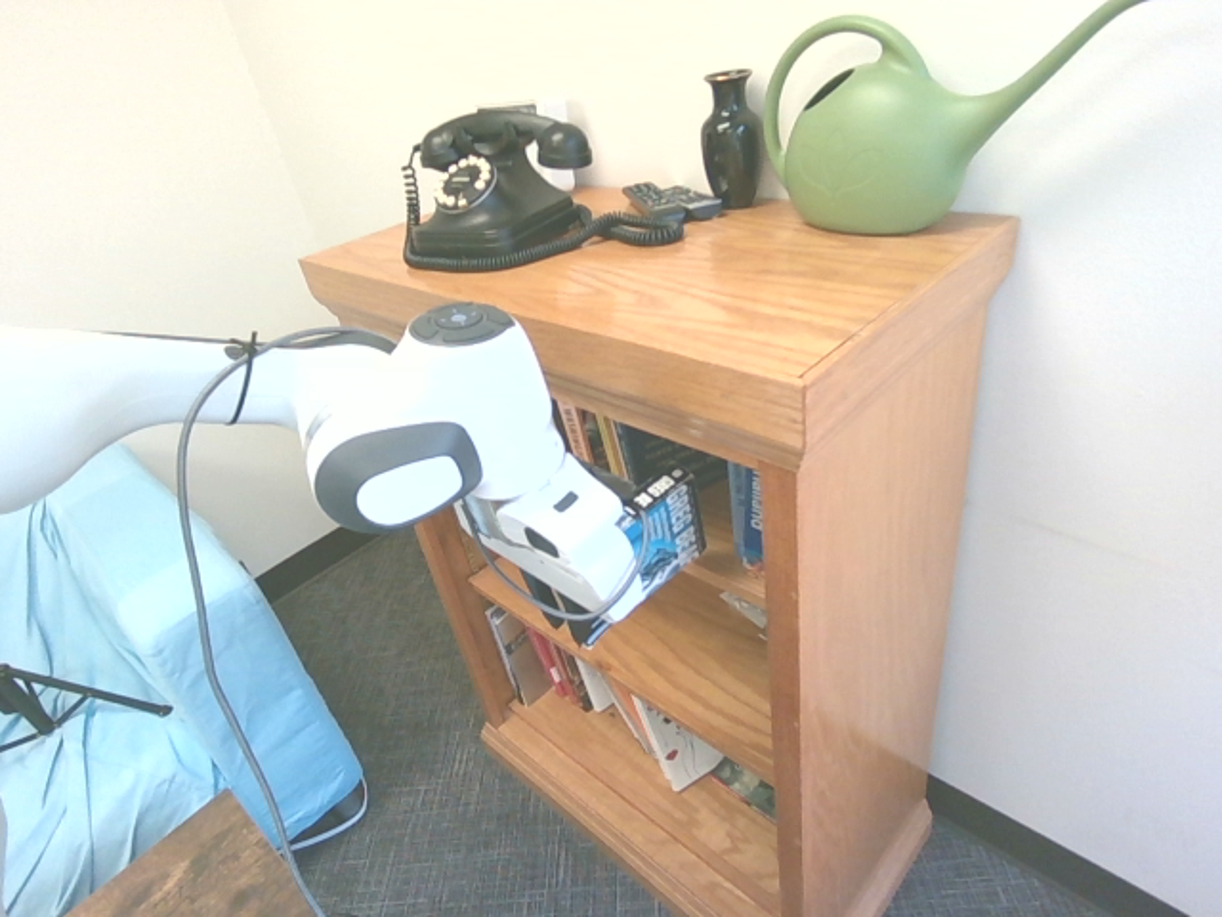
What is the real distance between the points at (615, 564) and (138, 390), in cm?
34.4
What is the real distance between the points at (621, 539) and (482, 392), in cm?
16.0
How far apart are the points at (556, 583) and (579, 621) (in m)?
0.072
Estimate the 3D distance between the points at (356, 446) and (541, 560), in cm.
19.9
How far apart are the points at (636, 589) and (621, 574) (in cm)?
2.6
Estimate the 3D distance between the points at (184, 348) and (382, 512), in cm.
17.8
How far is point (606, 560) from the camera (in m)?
0.567
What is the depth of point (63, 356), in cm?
42.5
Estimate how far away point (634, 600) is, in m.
0.597
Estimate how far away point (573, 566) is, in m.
0.563
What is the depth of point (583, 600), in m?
0.610
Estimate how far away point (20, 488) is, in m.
0.408
